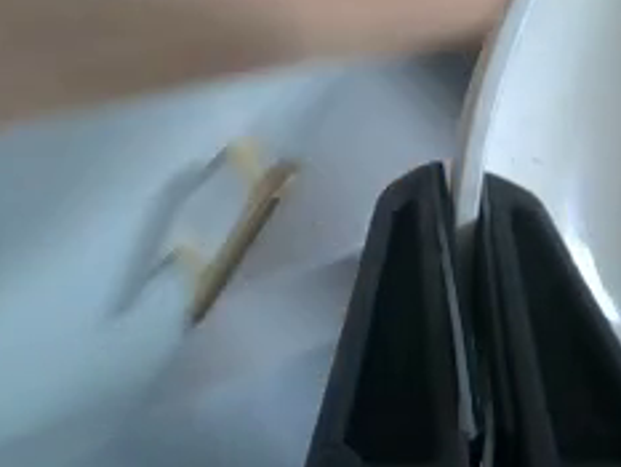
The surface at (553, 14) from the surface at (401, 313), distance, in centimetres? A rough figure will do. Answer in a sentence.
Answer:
Measured point to point, the surface at (553, 14) and the surface at (401, 313) are 7 centimetres apart.
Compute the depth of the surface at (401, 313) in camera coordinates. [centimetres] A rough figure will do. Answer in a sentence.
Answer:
The z-distance from the camera to the surface at (401, 313) is 9 centimetres.
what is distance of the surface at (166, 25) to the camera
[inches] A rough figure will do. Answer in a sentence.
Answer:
The distance from the camera to the surface at (166, 25) is 8 inches.
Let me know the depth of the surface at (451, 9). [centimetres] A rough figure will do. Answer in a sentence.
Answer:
The surface at (451, 9) has a depth from the camera of 25 centimetres.
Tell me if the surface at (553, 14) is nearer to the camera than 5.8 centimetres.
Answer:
nope
